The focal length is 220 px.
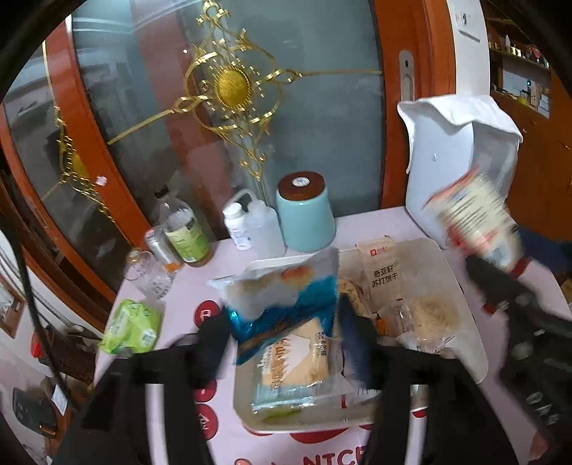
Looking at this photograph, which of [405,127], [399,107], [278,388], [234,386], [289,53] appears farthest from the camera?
[405,127]

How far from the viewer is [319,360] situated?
9.52 inches

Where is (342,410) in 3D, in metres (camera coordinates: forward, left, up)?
(0.227, -0.079, -0.227)

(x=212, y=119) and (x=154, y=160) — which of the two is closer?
(x=212, y=119)

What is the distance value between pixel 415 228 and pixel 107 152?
71.1 centimetres

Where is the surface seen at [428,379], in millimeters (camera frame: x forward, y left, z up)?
(56, -52, -50)

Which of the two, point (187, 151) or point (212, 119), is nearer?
point (212, 119)

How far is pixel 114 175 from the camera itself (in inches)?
14.62

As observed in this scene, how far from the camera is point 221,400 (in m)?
0.26

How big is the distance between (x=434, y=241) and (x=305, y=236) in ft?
0.77

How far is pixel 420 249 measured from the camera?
0.32 meters

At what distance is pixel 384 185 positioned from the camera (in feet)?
1.60

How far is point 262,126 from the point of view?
380 mm

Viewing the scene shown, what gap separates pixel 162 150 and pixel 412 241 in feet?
1.65

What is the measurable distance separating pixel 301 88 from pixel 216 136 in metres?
0.19

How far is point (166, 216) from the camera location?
38.8 centimetres

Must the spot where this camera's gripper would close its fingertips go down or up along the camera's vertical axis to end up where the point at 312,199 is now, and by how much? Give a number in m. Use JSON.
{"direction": "up", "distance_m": 0.108}

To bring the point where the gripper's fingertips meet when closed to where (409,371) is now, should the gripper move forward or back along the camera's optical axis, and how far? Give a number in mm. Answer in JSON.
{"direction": "back", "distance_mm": 73}

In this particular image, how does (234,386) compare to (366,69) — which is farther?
(366,69)

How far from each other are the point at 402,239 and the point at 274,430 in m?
0.42

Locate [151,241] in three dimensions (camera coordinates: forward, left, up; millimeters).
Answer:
(410, 284, 2)

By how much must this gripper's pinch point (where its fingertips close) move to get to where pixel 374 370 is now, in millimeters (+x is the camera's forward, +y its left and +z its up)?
(-64, -34, -13)

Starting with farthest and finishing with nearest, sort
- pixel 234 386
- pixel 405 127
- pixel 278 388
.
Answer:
pixel 405 127 > pixel 278 388 > pixel 234 386

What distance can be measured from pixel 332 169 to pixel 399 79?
0.26 metres

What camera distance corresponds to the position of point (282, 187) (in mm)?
390

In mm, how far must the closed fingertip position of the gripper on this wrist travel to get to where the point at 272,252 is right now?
309

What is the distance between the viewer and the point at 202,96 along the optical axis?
12.53 inches
